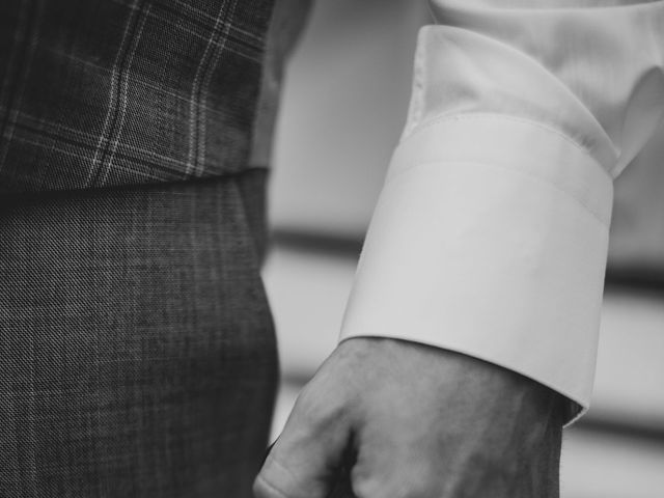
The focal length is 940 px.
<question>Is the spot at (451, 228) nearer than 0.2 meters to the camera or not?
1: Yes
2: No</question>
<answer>2</answer>
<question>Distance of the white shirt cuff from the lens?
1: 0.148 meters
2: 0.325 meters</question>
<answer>2</answer>
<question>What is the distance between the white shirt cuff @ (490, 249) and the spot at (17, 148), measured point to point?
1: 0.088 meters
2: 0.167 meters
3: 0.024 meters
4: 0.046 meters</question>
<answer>2</answer>
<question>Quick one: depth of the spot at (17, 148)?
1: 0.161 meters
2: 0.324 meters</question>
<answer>2</answer>
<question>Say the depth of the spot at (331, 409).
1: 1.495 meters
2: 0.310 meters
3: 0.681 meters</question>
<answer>2</answer>
